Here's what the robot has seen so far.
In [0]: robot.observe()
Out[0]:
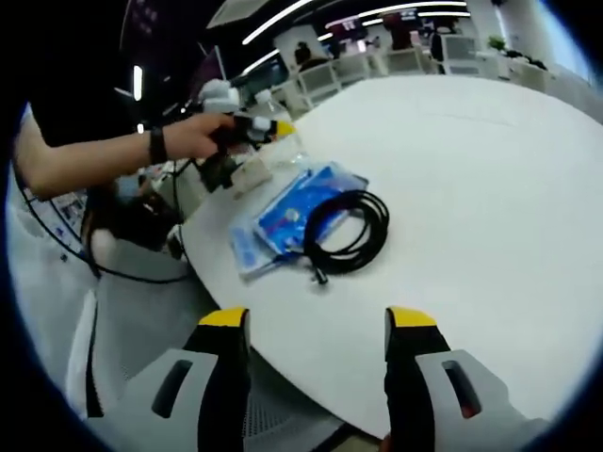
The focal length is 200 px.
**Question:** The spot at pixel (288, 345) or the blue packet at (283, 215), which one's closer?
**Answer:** The spot at pixel (288, 345), I think.

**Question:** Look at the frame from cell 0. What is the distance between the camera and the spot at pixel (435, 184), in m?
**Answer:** Maybe 0.232 m.

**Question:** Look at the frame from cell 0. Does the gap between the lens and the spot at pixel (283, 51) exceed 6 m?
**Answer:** no

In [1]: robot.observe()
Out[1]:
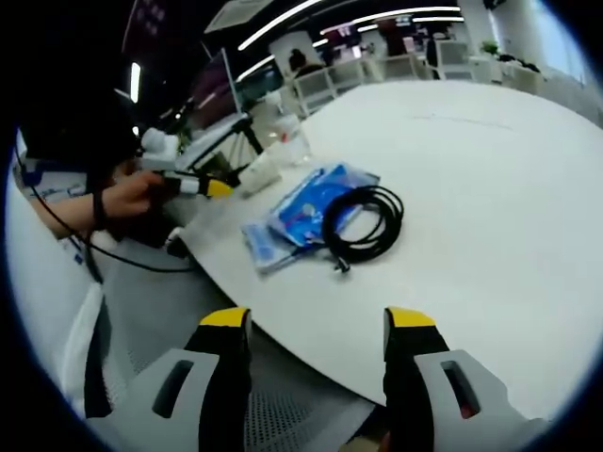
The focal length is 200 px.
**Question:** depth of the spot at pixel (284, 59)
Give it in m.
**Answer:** The depth is 2.781 m.

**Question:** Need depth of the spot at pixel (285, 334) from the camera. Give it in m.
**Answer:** I'd estimate 0.189 m.

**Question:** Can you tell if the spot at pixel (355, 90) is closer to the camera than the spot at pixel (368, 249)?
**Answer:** no

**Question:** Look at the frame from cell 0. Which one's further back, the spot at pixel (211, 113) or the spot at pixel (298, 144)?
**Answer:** The spot at pixel (298, 144) lies farther out.

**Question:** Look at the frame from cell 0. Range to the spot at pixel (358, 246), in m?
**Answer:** It's 0.221 m away.

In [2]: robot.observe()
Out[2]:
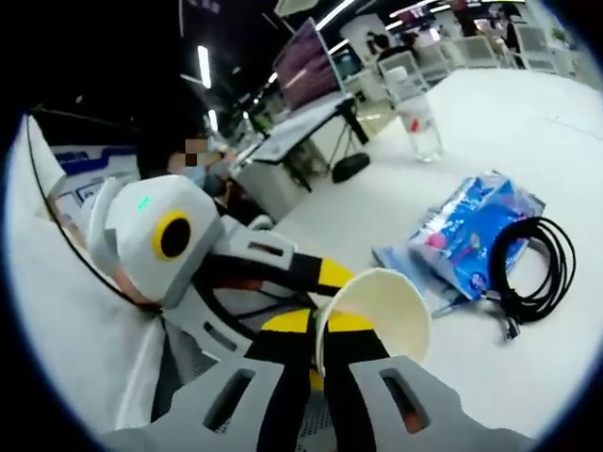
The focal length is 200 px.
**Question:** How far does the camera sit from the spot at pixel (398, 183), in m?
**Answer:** Somewhere near 0.323 m.

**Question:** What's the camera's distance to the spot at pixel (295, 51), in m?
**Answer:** Roughly 0.426 m.

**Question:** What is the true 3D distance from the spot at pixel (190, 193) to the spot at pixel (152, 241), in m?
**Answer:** Somewhere around 0.032 m.

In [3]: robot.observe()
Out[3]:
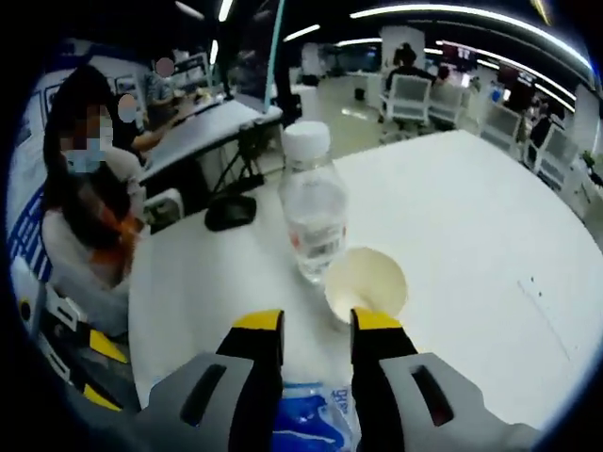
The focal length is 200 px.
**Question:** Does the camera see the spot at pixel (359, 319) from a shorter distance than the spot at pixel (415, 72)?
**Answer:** yes

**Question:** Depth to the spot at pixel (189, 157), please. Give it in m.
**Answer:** Around 0.254 m.

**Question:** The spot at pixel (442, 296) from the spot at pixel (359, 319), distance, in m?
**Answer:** It comes to 0.177 m.

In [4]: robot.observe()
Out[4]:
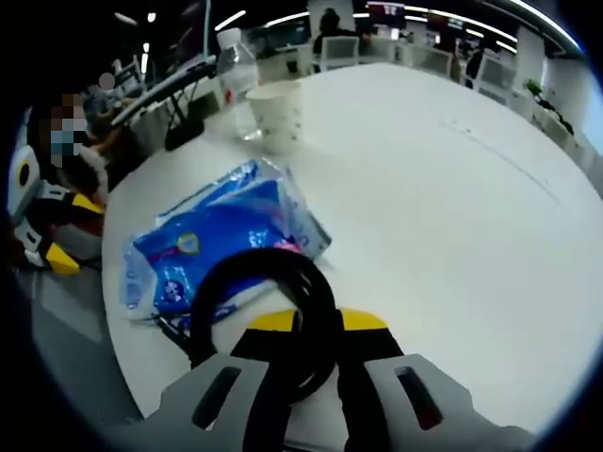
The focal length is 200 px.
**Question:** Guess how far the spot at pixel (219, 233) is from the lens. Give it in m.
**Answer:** It's roughly 0.141 m from the lens.

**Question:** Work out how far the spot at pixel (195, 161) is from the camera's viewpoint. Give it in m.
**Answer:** 0.269 m, roughly.

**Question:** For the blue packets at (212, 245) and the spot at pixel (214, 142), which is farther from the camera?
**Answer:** The spot at pixel (214, 142) is the farther one.

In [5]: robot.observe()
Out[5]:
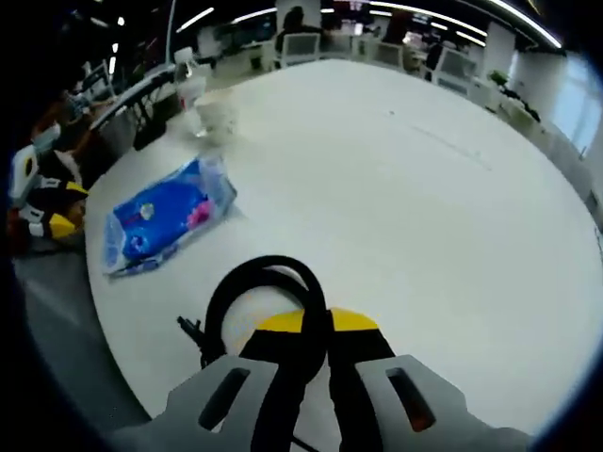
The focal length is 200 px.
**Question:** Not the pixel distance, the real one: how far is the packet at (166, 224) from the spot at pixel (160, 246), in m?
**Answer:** Roughly 0.024 m in a straight line.

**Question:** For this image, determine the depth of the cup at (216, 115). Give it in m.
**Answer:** The camera is 0.233 m from the cup at (216, 115).

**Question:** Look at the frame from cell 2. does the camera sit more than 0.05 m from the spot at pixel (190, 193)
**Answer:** yes

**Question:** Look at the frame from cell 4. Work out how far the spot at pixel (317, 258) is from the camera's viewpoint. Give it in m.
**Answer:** Maybe 0.147 m.

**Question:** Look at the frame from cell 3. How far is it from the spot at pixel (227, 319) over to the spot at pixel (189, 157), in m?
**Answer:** approx 0.237 m

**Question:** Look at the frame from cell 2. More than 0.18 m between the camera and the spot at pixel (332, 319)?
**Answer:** no

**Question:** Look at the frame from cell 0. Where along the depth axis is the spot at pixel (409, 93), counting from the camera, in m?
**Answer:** Approximately 0.514 m.

